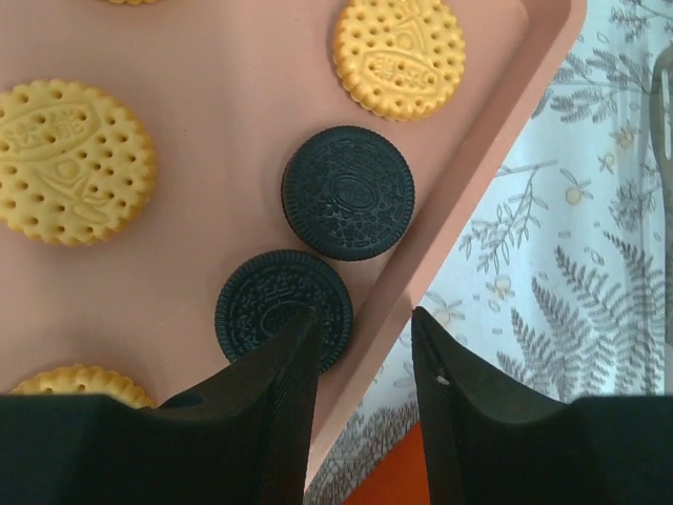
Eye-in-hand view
**Question:** Based on the photo, is the black cookie located at x=347, y=183 too wide to grip with fingers that open to 68 millimetres?
**Answer:** no

**Question:** Compared with the tray located at x=215, y=65, is the black cookie located at x=347, y=183 down or up in the picture?
**Answer:** down

**Question:** Which way must the tray located at x=215, y=65 move to reach the black cookie located at x=347, y=183, left or right?
**Answer:** right

